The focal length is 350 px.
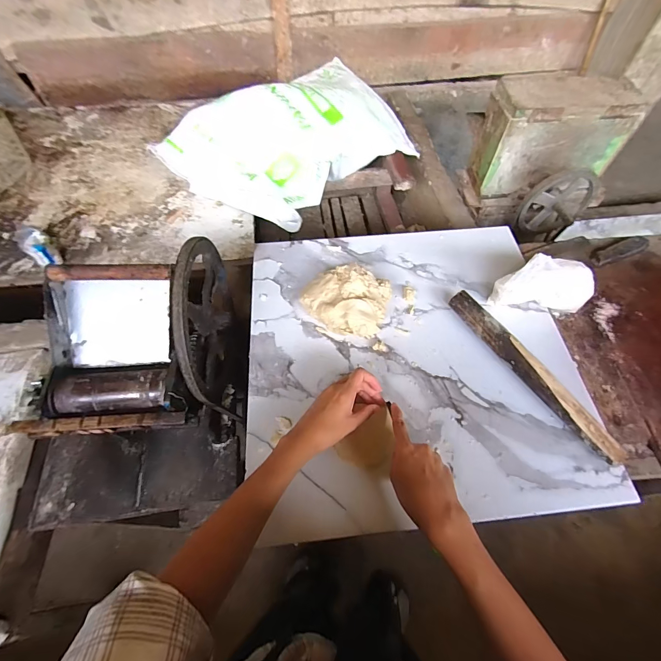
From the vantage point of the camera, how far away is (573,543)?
114.9 centimetres

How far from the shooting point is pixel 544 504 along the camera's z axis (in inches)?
17.09

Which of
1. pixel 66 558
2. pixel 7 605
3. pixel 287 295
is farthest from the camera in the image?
pixel 66 558

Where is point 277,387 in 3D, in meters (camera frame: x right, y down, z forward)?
(-0.077, 0.084, 0.526)

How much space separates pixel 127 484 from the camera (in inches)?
26.06

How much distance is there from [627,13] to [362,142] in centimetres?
129.4

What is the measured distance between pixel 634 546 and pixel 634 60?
173.6cm

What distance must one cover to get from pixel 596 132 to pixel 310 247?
0.809 meters

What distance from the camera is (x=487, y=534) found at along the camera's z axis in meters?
1.213

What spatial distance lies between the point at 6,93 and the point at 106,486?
1.418 metres

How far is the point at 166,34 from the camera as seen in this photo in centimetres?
119.4

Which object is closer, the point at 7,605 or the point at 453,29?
the point at 7,605

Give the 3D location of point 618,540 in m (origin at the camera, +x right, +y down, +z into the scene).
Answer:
(0.922, 0.674, 1.087)

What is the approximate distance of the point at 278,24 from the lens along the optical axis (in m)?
1.208

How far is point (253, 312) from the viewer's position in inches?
23.53

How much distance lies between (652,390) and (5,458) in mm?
1148

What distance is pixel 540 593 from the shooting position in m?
1.136

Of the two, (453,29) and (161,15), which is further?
(453,29)

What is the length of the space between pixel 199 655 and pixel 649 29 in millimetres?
2077

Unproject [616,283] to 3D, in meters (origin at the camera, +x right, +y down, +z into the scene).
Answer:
(0.520, -0.085, 0.621)

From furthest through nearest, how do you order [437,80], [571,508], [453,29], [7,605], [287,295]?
[437,80]
[453,29]
[7,605]
[287,295]
[571,508]

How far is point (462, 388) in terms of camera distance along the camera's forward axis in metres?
0.513

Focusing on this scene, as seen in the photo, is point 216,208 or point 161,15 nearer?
point 216,208
